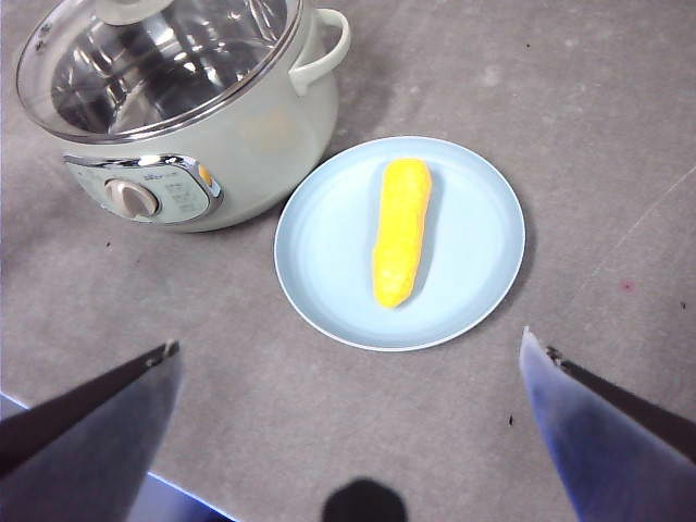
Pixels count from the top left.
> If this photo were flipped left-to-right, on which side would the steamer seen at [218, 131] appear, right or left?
Right.
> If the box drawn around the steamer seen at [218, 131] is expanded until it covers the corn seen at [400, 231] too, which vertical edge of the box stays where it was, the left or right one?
Left.
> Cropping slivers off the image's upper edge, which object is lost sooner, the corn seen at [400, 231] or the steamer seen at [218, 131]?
The steamer.
